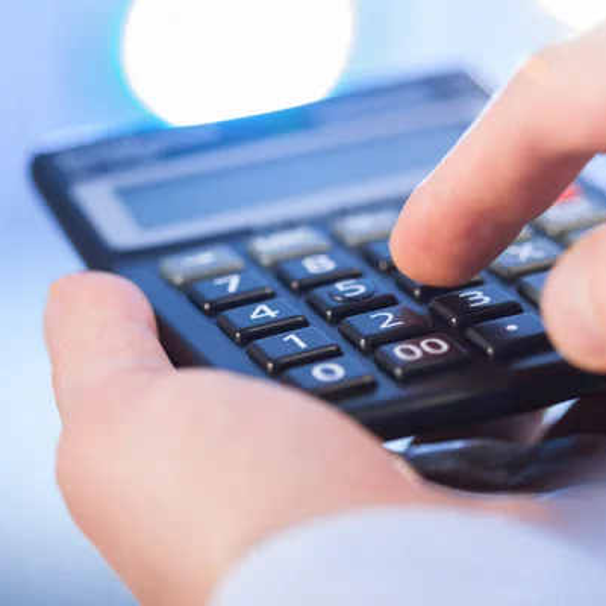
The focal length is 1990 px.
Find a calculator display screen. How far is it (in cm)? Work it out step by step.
Position in the image: (285, 179)
Edges: (128, 209), (464, 131)
Span in the image = sqrt((464 - 128)^2 + (209 - 131)^2) = 345 px
Real span: about 5.8 cm
Depth = focal length * real span / span in the image = 1990 * 5.8 / 345 = 33.5 cm
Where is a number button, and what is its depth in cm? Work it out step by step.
Position in the image: (331, 377)
Edges: (282, 377), (374, 379)
Span in the image = sqrt((374 - 282)^2 + (379 - 377)^2) = 92 px
Real span: about 1.2 cm
Depth = focal length * real span / span in the image = 1990 * 1.2 / 92 = 26.0 cm
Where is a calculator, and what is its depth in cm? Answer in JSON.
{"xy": [323, 255], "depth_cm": 30.5}
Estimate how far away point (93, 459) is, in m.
0.24
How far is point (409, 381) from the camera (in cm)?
26.6
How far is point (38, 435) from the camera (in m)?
0.36
